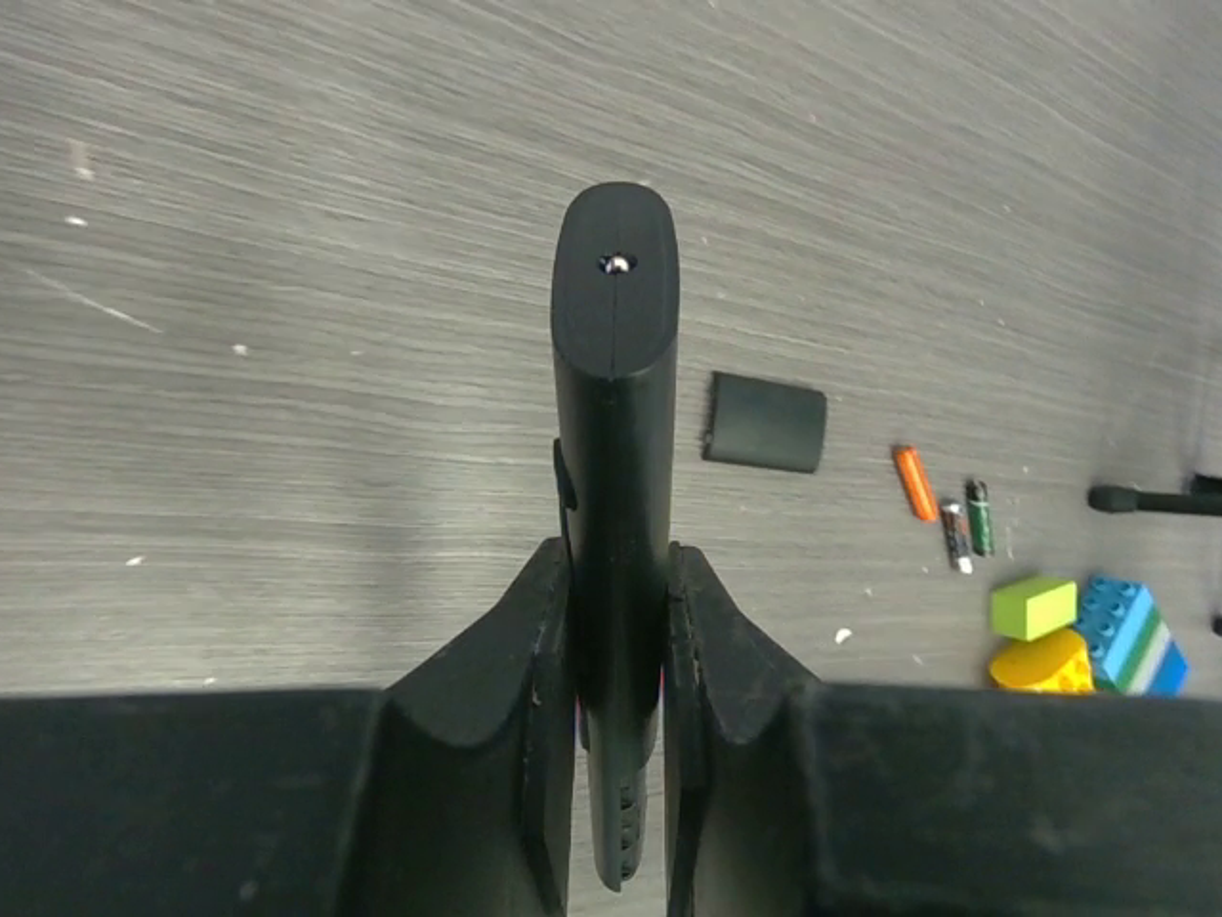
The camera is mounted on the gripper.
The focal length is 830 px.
The green block at column 1032, row 606 is approximately 3.7 cm in width.
The z-distance from the camera to the yellow block at column 1043, row 667 is 47.0 cm.
